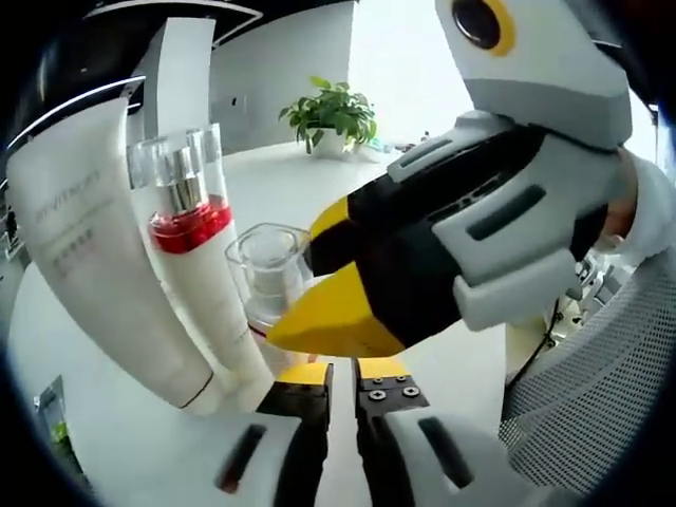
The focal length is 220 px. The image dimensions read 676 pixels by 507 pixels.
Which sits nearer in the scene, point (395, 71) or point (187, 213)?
point (187, 213)

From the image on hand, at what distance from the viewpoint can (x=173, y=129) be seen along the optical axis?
175.5 cm

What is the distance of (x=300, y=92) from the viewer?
213.3 cm

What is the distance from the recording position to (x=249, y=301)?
8.2 cm

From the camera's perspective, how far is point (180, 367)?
84mm

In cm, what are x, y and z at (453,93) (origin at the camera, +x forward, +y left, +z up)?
(159.1, -111.6, 160.5)

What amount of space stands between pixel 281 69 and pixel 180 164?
310.1cm

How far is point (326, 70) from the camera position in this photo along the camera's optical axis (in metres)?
1.895

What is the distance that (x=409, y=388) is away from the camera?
0.075 m

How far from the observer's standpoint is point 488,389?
0.133 meters

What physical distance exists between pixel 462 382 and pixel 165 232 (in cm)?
21.9

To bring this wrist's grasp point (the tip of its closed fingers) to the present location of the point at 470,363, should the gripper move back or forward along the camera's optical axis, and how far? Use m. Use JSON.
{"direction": "forward", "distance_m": 0.032}

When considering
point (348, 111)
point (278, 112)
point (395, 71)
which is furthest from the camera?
point (278, 112)

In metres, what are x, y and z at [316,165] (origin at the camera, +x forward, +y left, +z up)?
(0.719, 0.088, 0.304)

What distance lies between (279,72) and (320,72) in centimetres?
60.9

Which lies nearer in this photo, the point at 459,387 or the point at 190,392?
the point at 190,392

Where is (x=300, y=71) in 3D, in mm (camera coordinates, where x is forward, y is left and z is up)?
(1983, 499, 2197)

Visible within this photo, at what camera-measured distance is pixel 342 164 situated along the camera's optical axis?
755 mm

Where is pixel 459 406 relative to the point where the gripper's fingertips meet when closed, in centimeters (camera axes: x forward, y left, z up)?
(0.1, -9.4, -6.7)

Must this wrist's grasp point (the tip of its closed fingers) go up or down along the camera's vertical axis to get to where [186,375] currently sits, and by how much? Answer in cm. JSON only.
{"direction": "down", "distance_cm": 1.7}

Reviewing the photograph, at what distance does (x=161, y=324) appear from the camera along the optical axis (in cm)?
7.4

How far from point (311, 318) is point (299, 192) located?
44.9 centimetres

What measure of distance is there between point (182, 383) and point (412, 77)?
2595 millimetres

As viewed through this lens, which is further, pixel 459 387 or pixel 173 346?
pixel 459 387

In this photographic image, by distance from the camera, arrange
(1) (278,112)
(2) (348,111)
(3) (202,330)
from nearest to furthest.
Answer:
(3) (202,330), (2) (348,111), (1) (278,112)

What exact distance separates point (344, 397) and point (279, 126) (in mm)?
3013

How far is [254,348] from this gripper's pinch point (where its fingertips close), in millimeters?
58
